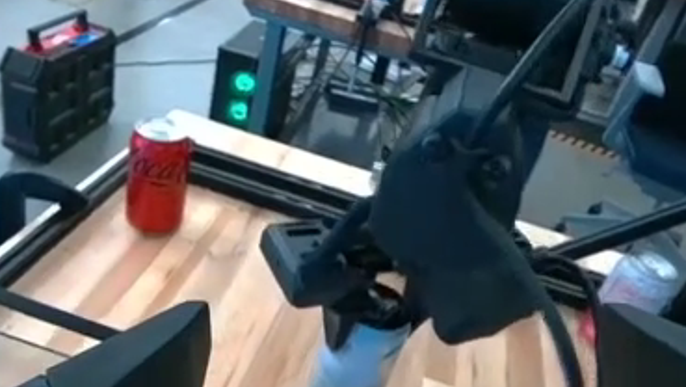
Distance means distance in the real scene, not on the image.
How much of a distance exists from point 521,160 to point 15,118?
2.282 meters

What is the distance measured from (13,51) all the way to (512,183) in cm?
221.6

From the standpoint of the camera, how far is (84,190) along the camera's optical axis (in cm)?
70.7

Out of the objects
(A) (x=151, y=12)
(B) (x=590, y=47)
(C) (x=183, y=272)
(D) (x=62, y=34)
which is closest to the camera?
(B) (x=590, y=47)

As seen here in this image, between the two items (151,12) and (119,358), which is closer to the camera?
(119,358)

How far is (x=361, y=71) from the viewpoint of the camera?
3.174m

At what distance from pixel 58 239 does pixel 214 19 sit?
3.637 meters

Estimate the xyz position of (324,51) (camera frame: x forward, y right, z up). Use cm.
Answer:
(302.4, -9.0, 69.9)

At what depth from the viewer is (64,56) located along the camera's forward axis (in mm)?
2174

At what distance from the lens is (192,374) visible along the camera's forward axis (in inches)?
3.79

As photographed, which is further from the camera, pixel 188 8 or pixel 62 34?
pixel 188 8

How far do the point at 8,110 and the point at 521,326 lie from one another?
2.052 metres

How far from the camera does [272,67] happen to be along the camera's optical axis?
1847 millimetres

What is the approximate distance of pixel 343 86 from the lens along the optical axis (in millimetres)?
2967

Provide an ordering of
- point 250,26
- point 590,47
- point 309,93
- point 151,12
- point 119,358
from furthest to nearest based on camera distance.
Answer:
point 151,12 > point 309,93 > point 250,26 > point 590,47 > point 119,358

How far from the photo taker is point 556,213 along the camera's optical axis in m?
2.757

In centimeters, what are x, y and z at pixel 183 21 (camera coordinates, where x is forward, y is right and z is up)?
(390.3, -101.4, 108.7)

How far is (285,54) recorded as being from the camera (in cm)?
189.6

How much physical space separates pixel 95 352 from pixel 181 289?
1.861 feet

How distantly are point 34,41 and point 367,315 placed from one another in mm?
2145

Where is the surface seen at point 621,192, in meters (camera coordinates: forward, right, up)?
(3.079, 1.442, 0.003)

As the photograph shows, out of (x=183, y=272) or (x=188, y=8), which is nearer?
(x=183, y=272)

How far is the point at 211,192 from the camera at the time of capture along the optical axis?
79.4 cm
